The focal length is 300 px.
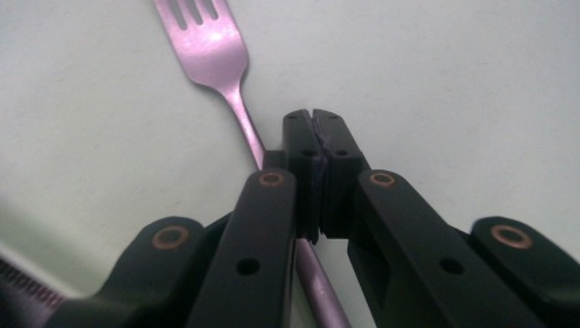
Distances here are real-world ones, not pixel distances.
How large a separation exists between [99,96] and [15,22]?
0.037 meters

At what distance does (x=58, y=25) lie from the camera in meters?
0.103

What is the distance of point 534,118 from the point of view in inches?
4.91

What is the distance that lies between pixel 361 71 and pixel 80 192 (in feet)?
0.362

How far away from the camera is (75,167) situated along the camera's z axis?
100 millimetres

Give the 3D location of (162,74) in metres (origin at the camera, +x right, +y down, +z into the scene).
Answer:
(-0.046, -0.032, 0.107)

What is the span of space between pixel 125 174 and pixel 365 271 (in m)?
0.085

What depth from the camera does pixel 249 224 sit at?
0.209ft

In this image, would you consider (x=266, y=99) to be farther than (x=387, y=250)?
Yes

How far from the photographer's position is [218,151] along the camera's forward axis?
4.25 inches

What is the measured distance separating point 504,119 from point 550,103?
0.081 ft

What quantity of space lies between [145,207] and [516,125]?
15.0 cm

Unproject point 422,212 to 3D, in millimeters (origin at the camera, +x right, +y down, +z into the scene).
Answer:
(30, 11, 67)

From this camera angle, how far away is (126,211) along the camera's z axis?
10.2cm

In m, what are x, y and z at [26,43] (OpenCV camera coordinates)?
(-0.090, -0.041, 0.101)

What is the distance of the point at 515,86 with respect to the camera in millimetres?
124

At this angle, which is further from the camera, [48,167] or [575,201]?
[575,201]

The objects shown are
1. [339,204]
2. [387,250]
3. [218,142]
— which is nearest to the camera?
[387,250]

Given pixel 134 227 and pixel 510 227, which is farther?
pixel 134 227

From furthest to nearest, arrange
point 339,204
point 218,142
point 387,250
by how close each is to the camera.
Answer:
point 218,142 → point 339,204 → point 387,250

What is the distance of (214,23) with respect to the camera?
11.0cm

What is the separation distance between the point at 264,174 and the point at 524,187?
11.4 centimetres

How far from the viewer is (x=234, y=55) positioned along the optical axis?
0.110 m
